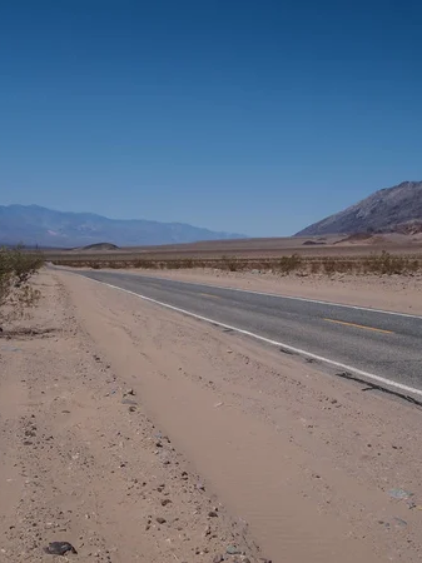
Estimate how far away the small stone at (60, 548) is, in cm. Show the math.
Edges: (44, 548), (75, 548)
Real span ≈ 18.2 cm
Apparent span = 75 − 44 = 31 px
Focal length ≈ 570 px
Distance = focal length × real span / apparent span = 570 × 18.2 / 31 = 334.6 cm
